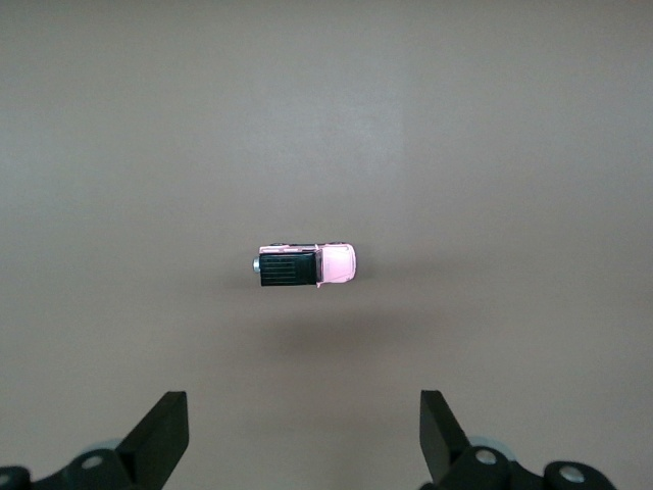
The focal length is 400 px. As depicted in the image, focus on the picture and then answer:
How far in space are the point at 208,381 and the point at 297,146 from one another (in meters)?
0.353

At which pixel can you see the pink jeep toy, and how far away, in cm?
(305, 266), 48.8 cm

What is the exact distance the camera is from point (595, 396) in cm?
56.1

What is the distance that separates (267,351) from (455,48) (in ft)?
1.559

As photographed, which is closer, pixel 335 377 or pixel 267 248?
pixel 267 248

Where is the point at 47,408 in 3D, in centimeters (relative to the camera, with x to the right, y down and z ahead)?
(-41.5, 23.4, 57.6)

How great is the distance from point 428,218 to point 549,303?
208 millimetres

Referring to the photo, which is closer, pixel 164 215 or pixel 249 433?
pixel 164 215

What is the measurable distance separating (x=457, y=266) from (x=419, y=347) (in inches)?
4.91

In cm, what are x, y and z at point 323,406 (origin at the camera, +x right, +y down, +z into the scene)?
(-0.8, 22.7, 56.9)

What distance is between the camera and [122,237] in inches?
21.29

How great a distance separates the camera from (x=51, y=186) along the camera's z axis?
53.3 cm

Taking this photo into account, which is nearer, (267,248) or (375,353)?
(267,248)

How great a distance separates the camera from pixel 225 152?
52.3 cm

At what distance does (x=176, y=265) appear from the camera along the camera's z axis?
54.5 centimetres

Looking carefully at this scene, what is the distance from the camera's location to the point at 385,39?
0.501m

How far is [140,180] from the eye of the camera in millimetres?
530

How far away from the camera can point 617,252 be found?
1.748 feet
